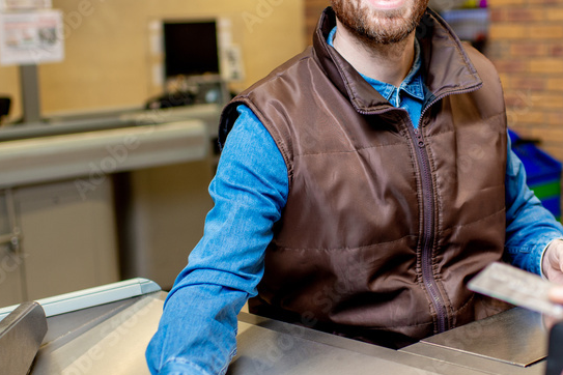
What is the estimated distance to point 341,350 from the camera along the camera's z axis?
4.33 feet

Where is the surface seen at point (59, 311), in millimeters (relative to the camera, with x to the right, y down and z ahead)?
(-394, 221, 1581)

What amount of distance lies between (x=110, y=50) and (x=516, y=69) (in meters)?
3.41

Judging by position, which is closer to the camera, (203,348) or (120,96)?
(203,348)

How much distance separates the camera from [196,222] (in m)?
4.45

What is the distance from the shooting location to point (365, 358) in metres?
1.27

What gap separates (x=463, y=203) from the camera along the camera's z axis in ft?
5.38

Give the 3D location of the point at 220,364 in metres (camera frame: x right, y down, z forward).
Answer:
(-0.09, 0.26, 1.27)

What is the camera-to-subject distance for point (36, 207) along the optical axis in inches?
145

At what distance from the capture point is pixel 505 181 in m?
1.84

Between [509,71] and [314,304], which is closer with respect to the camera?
[314,304]

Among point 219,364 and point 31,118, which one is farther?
point 31,118

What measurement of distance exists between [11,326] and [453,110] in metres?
0.91

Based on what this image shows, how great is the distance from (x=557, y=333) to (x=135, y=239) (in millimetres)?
3499

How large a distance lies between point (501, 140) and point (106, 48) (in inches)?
209

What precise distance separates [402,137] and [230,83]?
17.7 ft

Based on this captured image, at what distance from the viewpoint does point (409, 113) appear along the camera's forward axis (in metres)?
1.66

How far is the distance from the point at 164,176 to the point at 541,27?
6.78 ft

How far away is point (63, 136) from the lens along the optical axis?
3.93 metres

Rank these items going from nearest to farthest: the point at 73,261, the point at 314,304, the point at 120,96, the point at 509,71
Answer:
the point at 314,304
the point at 73,261
the point at 509,71
the point at 120,96

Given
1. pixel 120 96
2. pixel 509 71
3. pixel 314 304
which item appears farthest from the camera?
pixel 120 96

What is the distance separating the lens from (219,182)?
5.04ft

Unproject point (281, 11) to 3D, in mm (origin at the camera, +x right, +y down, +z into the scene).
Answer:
(4, -1540, 7547)
